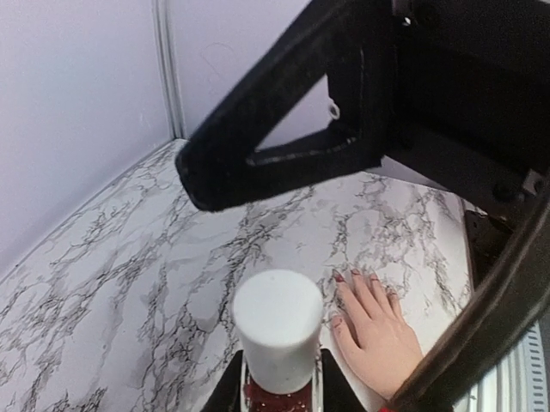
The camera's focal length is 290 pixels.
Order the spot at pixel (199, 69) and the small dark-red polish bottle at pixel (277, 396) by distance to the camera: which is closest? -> the small dark-red polish bottle at pixel (277, 396)
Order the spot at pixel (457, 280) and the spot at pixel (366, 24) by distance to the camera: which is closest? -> the spot at pixel (366, 24)
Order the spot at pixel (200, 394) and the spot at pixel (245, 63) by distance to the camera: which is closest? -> the spot at pixel (200, 394)
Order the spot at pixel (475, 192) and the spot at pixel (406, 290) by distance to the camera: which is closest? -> the spot at pixel (475, 192)
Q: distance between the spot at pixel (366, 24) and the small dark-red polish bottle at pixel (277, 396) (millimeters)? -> about 98 mm
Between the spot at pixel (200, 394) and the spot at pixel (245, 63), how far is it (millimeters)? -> about 632 mm
